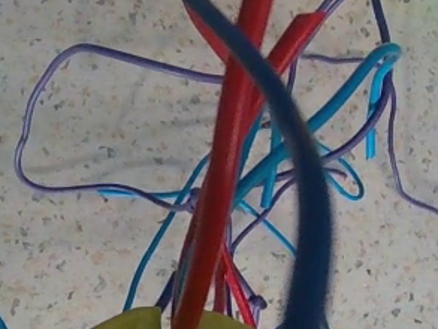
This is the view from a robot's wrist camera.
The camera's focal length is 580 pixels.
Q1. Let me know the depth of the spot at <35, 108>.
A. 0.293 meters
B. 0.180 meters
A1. B. 0.180 meters

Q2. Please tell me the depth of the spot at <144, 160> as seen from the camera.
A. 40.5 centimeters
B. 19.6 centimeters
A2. B. 19.6 centimeters

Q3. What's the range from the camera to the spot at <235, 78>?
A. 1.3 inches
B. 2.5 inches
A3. B. 2.5 inches

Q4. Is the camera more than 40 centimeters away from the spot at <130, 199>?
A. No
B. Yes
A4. A. No

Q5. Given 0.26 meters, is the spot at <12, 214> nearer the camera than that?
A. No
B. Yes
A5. B. Yes

